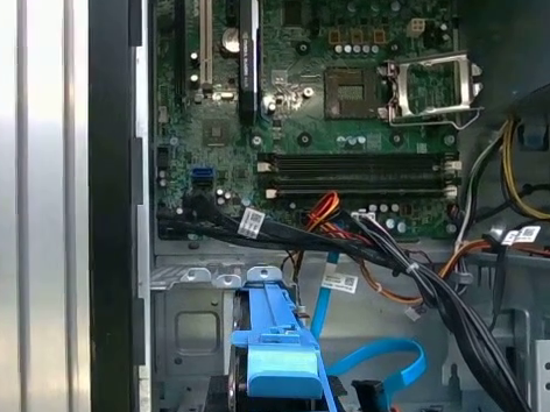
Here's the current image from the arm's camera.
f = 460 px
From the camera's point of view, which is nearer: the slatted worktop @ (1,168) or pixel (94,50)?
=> pixel (94,50)
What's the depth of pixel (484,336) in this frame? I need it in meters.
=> 0.291 meters
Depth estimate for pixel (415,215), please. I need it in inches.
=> 15.1 inches
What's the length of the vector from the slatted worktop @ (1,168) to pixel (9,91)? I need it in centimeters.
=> 6.5 centimeters
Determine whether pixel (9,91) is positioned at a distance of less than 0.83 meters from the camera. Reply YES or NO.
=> YES
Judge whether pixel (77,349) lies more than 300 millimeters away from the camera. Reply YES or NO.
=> YES
